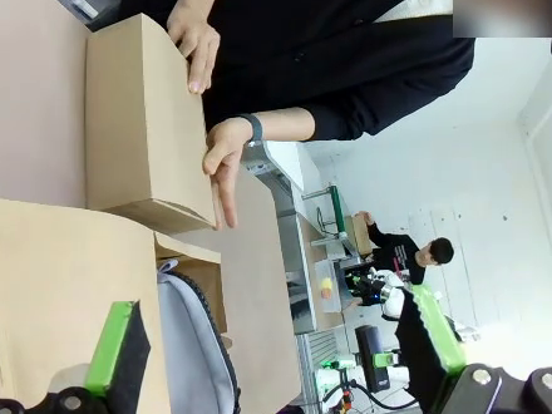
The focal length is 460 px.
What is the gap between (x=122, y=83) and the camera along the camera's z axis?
0.48 metres

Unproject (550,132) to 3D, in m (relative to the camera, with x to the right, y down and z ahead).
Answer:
(2.321, -0.601, 3.331)

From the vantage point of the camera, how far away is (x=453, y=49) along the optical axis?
0.72m

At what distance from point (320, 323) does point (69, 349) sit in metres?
2.02

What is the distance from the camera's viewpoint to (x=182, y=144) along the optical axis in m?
0.55

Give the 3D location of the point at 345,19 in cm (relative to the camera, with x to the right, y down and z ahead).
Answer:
(11.6, -30.3, 69.3)

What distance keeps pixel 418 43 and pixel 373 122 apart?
0.17m

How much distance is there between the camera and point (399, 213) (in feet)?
12.34

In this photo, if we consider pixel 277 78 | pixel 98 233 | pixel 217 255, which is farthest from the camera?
pixel 277 78

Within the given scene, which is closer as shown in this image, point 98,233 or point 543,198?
point 98,233

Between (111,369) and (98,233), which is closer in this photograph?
(111,369)

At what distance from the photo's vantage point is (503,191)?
11.835 ft

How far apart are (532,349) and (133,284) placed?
3780 mm

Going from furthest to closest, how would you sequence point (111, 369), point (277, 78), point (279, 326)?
1. point (279, 326)
2. point (277, 78)
3. point (111, 369)

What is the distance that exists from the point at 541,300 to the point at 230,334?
3.44 metres

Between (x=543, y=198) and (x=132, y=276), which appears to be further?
(x=543, y=198)

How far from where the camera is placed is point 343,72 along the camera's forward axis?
2.420 feet

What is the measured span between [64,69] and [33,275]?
0.29 metres

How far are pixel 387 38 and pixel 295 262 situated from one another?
1697 mm

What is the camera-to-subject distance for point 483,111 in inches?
142.79

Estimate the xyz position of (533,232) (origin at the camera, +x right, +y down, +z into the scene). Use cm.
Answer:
(220.1, 23.7, 346.3)

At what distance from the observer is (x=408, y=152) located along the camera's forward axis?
3873 millimetres

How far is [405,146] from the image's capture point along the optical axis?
389.3 cm
